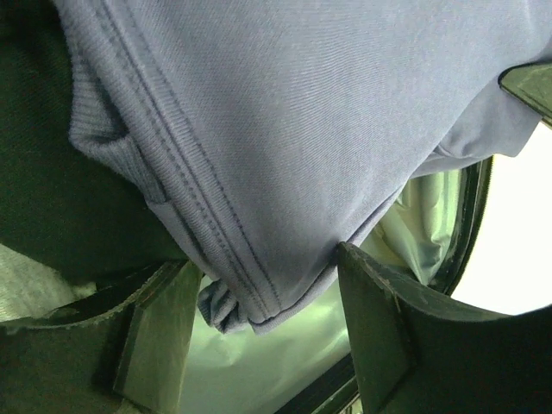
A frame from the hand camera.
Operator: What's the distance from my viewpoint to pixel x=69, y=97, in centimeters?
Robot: Roughly 8 cm.
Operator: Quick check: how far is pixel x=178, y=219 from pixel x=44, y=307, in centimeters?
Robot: Roughly 4 cm.
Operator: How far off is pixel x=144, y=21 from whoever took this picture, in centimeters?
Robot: Roughly 8 cm.
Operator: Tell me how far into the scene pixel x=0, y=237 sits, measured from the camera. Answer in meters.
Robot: Roughly 0.08 m.
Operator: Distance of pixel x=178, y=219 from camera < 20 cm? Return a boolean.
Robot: True
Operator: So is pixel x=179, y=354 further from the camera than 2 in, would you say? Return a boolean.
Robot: True
